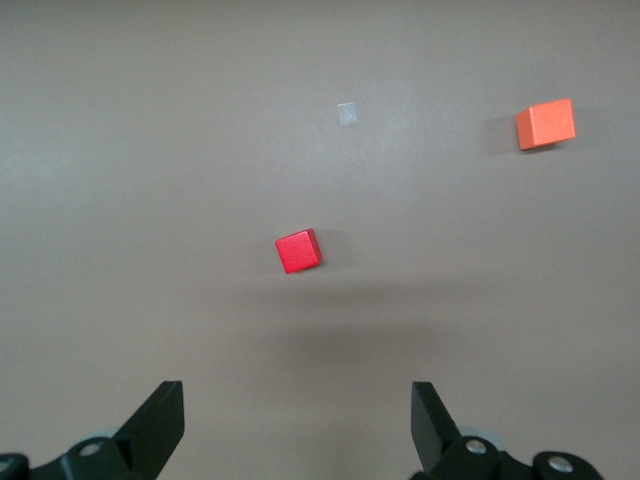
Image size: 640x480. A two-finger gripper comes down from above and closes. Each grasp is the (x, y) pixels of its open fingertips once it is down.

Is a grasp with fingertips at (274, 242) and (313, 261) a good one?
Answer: No

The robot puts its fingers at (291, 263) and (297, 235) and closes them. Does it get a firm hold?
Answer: No

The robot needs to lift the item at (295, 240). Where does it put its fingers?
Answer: [[277, 257], [323, 241]]

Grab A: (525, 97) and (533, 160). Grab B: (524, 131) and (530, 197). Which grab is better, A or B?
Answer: A

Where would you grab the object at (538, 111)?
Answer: [[528, 154], [550, 98]]

